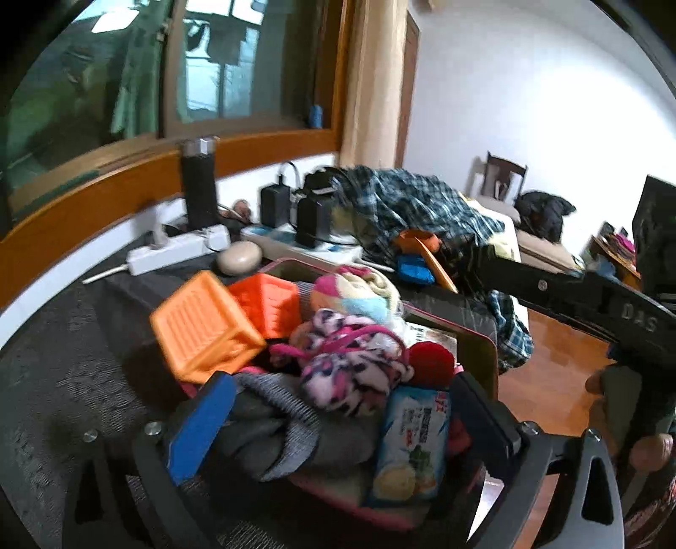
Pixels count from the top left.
What is the depth value of pixel x=287, y=468 (inches)?
4.1
Given pixel x=307, y=453 and pixel x=372, y=471, return the one farther from the camera.
pixel x=372, y=471
What's the depth of pixel x=131, y=347 in this frame (inches)?
8.8
Please verify whether the lens is less than 8.7 inches from pixel x=302, y=458. Write 1 for yes and 0 for no.
1
Give me the range from the camera to pixel x=282, y=493. (Unit: inches)
5.8
How far is pixel x=390, y=308 from where the picture was taken (inches)?
7.5
How far is pixel x=390, y=308 to pixel x=307, y=453 (inches)?
4.6
how far is it pixel x=302, y=458 to pixel x=282, y=493
(Unit: inches)
3.2
